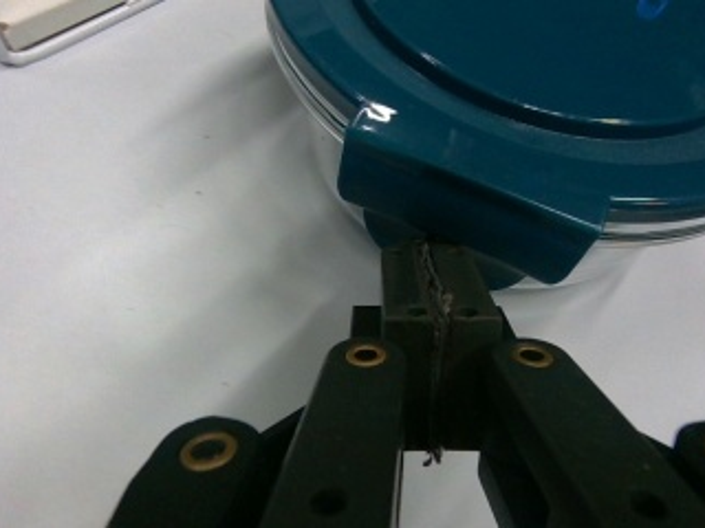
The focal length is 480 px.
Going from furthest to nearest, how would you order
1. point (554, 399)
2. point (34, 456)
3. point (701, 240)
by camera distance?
point (701, 240)
point (34, 456)
point (554, 399)

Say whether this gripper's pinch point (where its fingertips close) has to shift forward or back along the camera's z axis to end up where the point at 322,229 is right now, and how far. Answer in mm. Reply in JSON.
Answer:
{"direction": "forward", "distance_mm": 48}

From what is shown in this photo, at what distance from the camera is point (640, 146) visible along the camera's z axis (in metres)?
0.103

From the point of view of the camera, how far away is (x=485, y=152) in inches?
3.34

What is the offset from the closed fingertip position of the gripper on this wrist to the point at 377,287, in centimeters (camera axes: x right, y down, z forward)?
(-0.7, 0.0, 4.0)

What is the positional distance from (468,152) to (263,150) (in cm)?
10.8

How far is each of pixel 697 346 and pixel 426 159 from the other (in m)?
0.127

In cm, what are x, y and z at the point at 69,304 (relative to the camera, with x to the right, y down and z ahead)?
(-8.1, 1.2, 14.2)

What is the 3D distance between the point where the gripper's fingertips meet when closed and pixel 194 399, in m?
0.067

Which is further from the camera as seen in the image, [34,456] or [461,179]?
[34,456]

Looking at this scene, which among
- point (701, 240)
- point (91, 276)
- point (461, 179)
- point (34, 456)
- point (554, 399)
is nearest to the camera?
point (554, 399)

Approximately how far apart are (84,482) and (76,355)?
0.111 ft

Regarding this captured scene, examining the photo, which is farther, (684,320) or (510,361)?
(684,320)

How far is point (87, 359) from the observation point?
0.134m

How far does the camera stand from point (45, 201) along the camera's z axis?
0.519ft

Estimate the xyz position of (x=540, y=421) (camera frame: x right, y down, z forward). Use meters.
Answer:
(0.023, 0.019, 0.058)

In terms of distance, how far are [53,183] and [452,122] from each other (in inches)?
5.43

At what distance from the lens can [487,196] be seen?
8.3cm

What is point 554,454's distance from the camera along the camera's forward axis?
0.053 meters

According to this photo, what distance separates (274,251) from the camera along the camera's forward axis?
0.155 m

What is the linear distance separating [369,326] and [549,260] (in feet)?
0.118

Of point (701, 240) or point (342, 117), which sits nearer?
point (342, 117)

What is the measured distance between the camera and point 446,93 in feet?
0.301

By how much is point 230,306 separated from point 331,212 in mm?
47

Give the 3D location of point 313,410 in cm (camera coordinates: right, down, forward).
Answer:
(-0.5, 1.9, 6.1)

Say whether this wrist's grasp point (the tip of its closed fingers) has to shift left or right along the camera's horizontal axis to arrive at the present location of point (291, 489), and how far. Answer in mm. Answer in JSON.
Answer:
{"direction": "left", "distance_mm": 22}

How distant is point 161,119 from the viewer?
0.587ft
